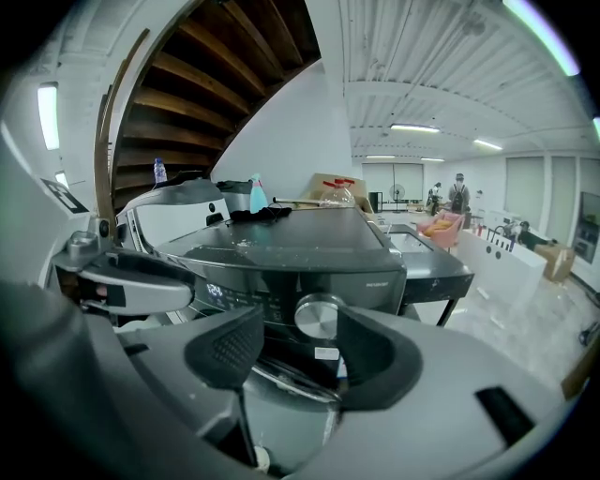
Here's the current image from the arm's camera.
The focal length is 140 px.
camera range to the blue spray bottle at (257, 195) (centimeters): 58.2
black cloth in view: true
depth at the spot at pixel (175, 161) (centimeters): 112.2
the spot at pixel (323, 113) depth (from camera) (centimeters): 122.3
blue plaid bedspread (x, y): no blue plaid bedspread visible
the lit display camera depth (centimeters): 21.2
